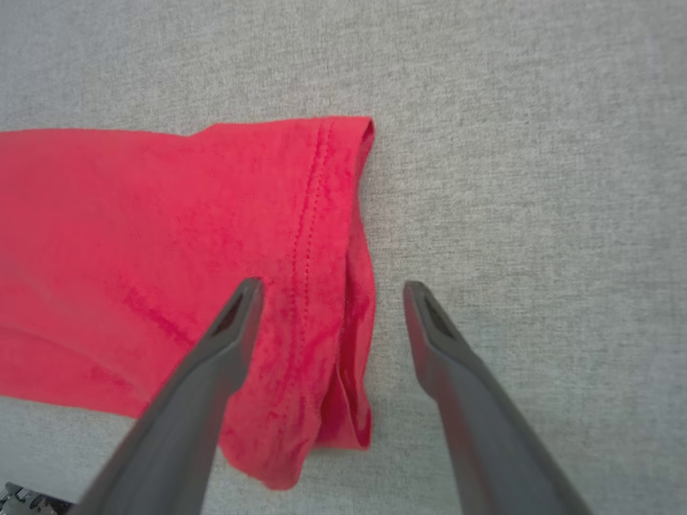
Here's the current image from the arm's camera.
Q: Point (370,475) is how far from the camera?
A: It's about 13.7 cm away.
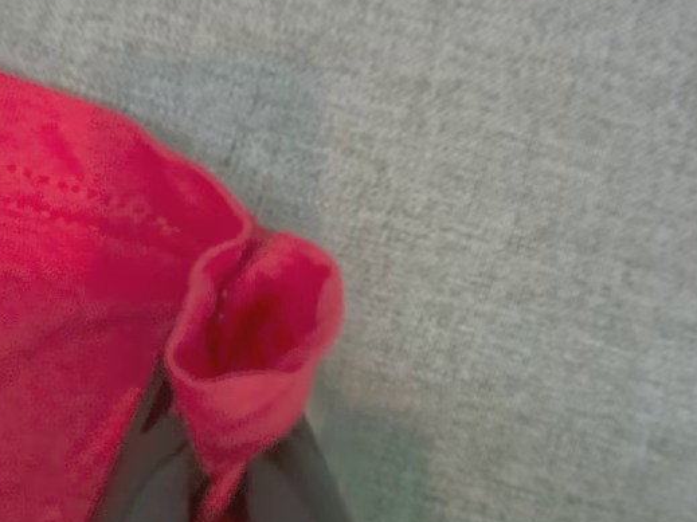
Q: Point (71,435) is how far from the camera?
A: It's about 8.5 cm away.
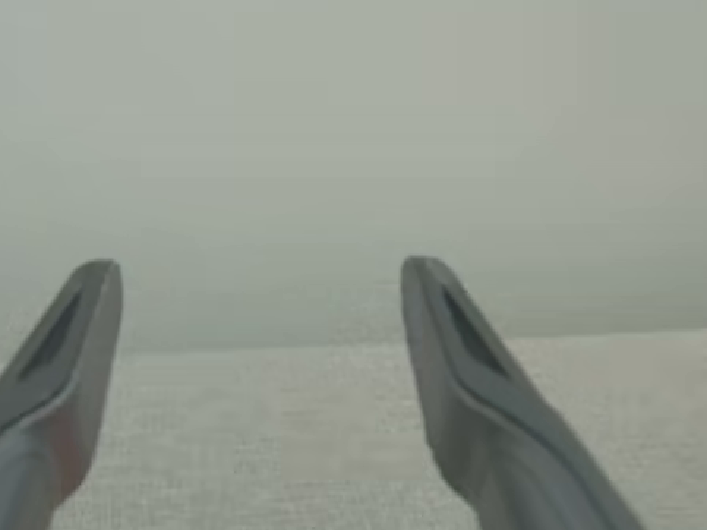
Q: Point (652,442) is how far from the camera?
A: It's about 41.9 cm away.
